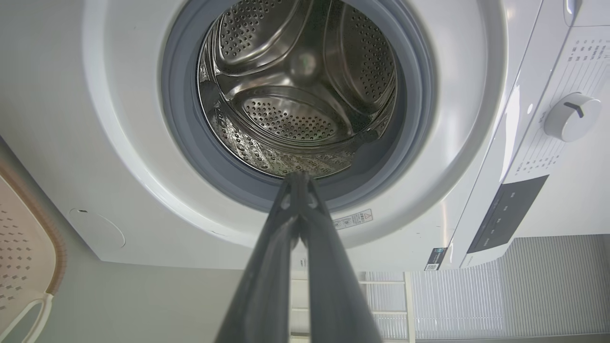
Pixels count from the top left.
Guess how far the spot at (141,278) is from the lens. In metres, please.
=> approx. 0.639 m
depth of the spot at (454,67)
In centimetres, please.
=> approx. 25.8 cm
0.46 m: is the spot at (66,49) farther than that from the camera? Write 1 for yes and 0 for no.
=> 0
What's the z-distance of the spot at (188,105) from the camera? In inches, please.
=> approx. 12.8 in
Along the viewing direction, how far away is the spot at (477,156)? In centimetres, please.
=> approx. 29.6 cm
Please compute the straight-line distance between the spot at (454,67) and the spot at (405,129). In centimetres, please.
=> approx. 8.5 cm
